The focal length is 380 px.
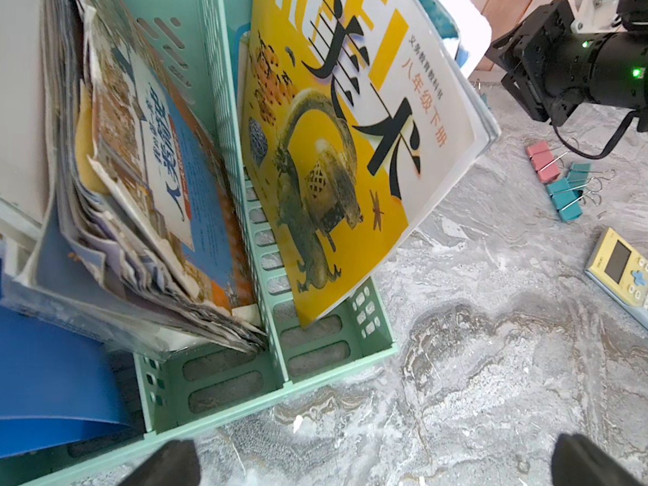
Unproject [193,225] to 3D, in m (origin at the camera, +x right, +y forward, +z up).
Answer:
(-0.073, 0.229, 0.009)

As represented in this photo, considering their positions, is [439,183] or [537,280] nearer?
[439,183]

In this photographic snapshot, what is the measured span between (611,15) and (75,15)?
434mm

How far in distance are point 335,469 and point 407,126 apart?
0.267m

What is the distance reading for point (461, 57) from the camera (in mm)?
146

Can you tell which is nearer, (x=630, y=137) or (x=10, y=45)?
(x=10, y=45)

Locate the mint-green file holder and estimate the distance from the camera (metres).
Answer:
(323,352), 0.346 metres

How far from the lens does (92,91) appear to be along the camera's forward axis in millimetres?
151

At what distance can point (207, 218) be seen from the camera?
26.4 centimetres

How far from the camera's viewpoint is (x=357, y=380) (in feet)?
1.125

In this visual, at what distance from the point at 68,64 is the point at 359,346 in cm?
27.7

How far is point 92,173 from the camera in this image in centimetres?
13.6

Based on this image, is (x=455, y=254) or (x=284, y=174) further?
(x=455, y=254)

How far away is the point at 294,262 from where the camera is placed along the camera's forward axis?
1.139ft

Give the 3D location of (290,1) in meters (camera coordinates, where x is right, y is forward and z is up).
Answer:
(-0.018, 0.220, 0.130)

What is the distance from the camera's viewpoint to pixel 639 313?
1.327 feet

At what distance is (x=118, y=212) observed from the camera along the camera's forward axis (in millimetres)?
139

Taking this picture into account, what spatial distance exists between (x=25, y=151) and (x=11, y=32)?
0.042m
